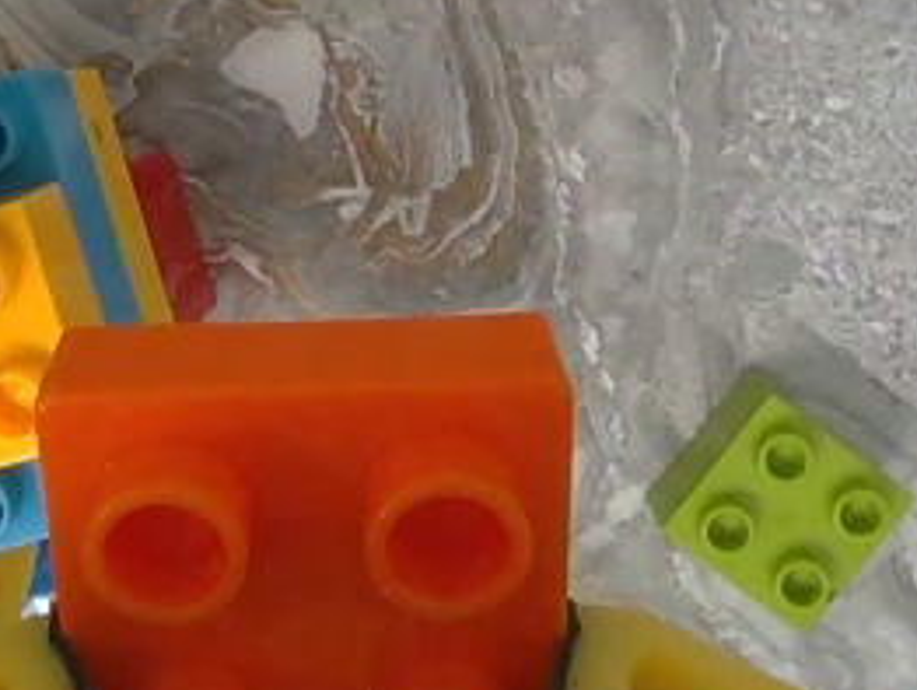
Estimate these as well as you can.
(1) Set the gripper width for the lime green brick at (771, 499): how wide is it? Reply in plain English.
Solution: Around 35 millimetres across.
